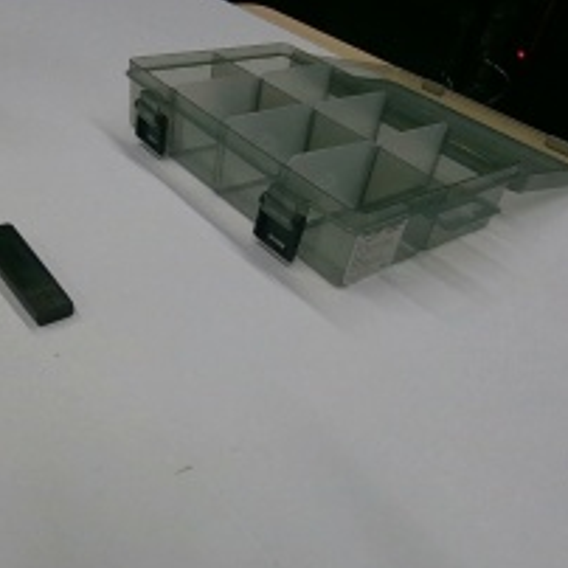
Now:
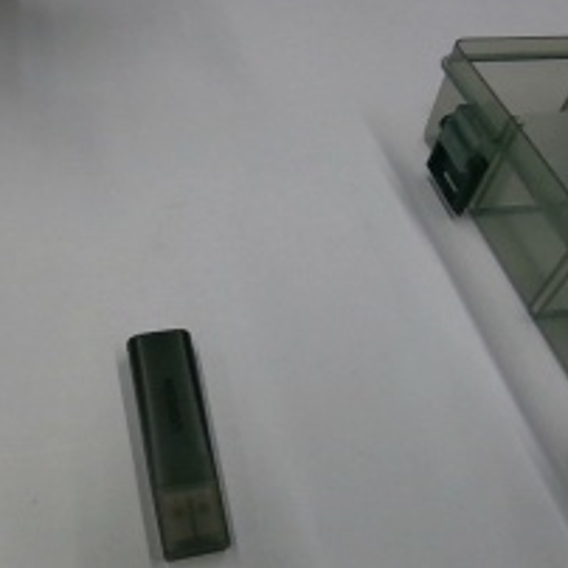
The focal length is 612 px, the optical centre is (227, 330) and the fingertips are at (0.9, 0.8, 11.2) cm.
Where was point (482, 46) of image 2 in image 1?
[148, 61]
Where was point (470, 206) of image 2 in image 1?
[167, 149]
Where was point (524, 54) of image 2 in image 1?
[174, 65]
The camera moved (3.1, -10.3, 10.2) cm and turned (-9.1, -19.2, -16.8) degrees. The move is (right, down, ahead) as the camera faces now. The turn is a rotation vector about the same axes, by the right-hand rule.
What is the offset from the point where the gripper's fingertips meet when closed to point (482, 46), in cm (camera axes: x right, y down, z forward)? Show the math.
Match in image 1: (148, 61)
Lens distortion: small
Corrected for the turn = (148, 61) rotated by (9.1, 19.2, 16.8) degrees = (464, -58)
Parallax in y = -58 - 46 = -104 px
Pixels from centre = -58 - 330 = -388 px
Depth = (focal length · move down - pixels from centre · move ahead) / parallax = (612 · (-10.3) - (-388) · 10.2) / (-104) = (-6303.6 - (-3957.6)) / (-104) = -2346 / (-104) = 22.6 cm
Right of the camera = (x - centre x) · depth / focal length = (482 - 227) · 22.6 / 612 = 9.4 cm
Down from the camera = (y - centre y) · depth / focal length = (46 - 330) · 22.6 / 612 = -10.5 cm
From the fingertips = (right, down, depth) - fingertips = (9.4, -10.5, 22.6) - (0.9, 0.8, 11.2) = (8.5, -11.3, 11.4) cm
Between the fingers? no
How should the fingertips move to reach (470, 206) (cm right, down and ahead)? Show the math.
Match in image 1: (167, 149)
Lens distortion: small
Corrected for the turn = (167, 149) rotated by (9.1, 19.2, 16.8) degrees = (453, 49)
Parallax in y = 49 - 206 = -157 px
Pixels from centre = 49 - 330 = -281 px
Depth = (focal length · move down - pixels from centre · move ahead) / parallax = (612 · (-10.3) - (-281) · 10.2) / (-157) = (-6303.6 - (-2866.2)) / (-157) = -3437.4 / (-157) = 21.9 cm
Right of the camera = (x - centre x) · depth / focal length = (470 - 227) · 21.9 / 612 = 8.7 cm
Down from the camera = (y - centre y) · depth / focal length = (206 - 330) · 21.9 / 612 = -4.4 cm
From the fingertips = (right, down, depth) - fingertips = (8.7, -4.4, 21.9) - (0.9, 0.8, 11.2) = (7.8, -5.2, 10.7) cm
Between the fingers? no
